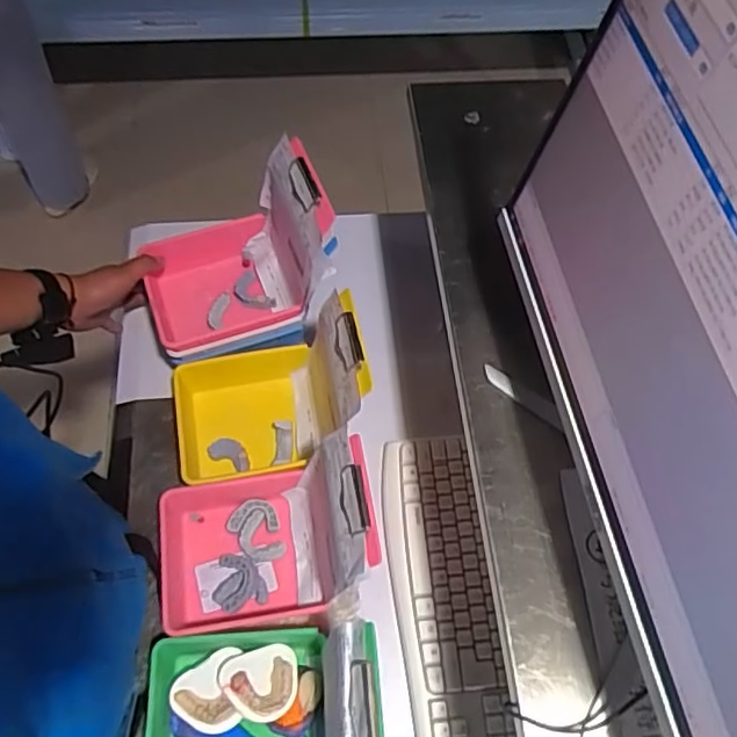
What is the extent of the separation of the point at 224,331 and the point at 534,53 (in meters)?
1.507

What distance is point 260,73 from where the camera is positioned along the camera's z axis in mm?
2154

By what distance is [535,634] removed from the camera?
1.678 feet

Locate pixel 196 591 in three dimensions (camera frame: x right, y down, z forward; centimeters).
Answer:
(-18.7, 24.3, 72.2)

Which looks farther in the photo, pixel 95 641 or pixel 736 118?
pixel 95 641

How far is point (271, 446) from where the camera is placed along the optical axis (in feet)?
2.673

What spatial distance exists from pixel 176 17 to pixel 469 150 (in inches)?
52.02

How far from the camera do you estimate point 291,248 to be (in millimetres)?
766

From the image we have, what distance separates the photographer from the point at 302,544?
0.754m

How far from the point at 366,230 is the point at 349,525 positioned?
0.521 m

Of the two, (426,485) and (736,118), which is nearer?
(736,118)

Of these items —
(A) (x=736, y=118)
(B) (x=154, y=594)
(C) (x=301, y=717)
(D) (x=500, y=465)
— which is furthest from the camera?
(B) (x=154, y=594)

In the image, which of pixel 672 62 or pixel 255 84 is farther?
pixel 255 84

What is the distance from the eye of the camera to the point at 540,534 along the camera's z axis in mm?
545

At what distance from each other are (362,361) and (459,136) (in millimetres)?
310

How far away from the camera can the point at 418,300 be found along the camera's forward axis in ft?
3.069

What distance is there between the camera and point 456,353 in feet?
2.065

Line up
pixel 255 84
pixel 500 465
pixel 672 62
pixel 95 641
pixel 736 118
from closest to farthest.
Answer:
1. pixel 736 118
2. pixel 672 62
3. pixel 95 641
4. pixel 500 465
5. pixel 255 84

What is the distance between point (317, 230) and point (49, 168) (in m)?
1.327

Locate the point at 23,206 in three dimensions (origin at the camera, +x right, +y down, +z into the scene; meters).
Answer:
(-0.948, -0.447, 1.823)

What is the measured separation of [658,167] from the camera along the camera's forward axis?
1.264ft

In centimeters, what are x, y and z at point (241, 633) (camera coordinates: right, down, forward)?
(-12.8, 26.7, 66.9)

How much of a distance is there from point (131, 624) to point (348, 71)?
2.025m
